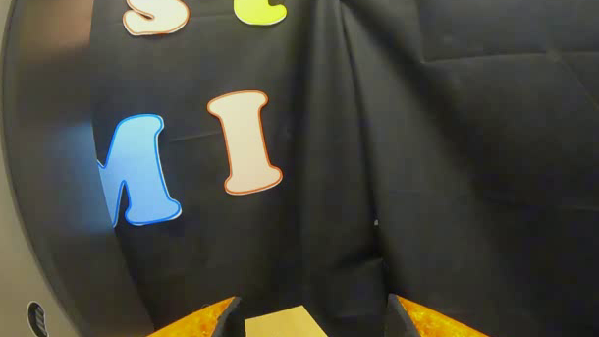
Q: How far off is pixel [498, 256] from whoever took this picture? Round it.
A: The camera is 0.63 meters from pixel [498, 256].
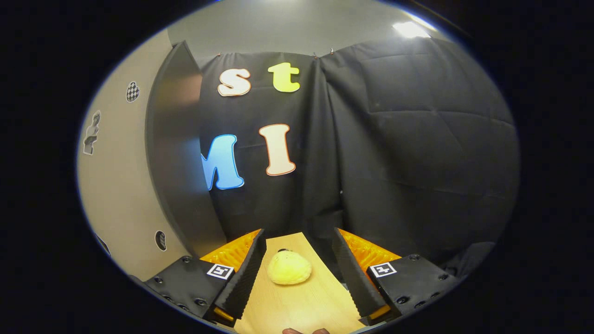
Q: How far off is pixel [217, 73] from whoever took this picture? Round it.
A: The camera is 0.56 meters from pixel [217, 73].
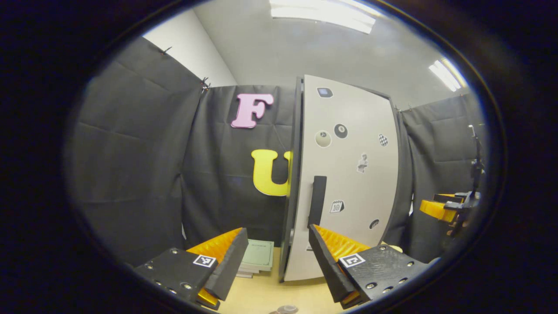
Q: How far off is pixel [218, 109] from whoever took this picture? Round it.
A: The camera is 0.98 meters from pixel [218, 109].
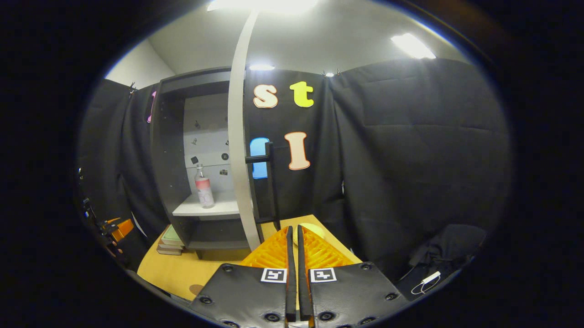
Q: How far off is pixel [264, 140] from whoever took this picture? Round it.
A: The camera is 0.95 meters from pixel [264, 140].
